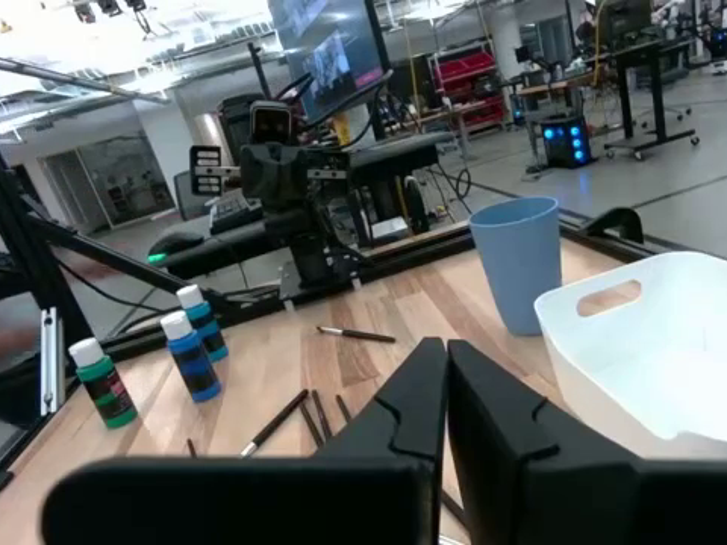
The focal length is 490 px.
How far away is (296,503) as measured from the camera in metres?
0.04

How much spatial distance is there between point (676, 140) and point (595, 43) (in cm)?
127.7

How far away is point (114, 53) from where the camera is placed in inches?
183.78

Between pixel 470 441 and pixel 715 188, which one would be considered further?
pixel 715 188

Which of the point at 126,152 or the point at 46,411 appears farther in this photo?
the point at 126,152

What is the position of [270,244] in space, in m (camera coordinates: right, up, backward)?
(-0.141, 0.043, -0.768)

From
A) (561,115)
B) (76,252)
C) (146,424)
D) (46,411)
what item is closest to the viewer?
(146,424)

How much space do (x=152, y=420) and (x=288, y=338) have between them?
183 millimetres

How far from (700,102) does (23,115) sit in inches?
266.94

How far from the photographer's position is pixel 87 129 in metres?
4.73

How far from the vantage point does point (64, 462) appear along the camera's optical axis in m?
0.52

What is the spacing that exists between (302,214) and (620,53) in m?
4.45

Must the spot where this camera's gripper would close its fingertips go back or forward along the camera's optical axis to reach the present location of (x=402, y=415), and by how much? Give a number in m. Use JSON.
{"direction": "back", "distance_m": 0.039}

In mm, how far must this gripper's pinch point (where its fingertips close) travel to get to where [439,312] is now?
493

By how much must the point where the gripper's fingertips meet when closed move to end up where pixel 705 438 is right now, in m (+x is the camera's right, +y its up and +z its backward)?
(0.141, -0.058, -0.109)

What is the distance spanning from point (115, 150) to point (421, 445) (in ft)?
17.95

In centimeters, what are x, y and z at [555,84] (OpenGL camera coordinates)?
(181.4, 178.4, -454.0)

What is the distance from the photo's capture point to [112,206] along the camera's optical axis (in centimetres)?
497.1

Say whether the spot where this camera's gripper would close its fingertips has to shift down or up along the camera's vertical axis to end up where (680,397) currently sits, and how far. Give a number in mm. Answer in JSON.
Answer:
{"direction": "down", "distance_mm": 70}

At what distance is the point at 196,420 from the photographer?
0.52 metres

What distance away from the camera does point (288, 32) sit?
1397 millimetres

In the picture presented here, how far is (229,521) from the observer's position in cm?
3.7

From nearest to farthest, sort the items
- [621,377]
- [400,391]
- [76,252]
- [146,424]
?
[400,391] → [621,377] → [146,424] → [76,252]

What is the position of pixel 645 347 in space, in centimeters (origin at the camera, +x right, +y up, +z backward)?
(23.8, -6.3, -39.7)

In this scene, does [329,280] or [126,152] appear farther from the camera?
[126,152]

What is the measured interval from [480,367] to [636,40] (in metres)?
5.09

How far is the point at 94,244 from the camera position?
73.2cm
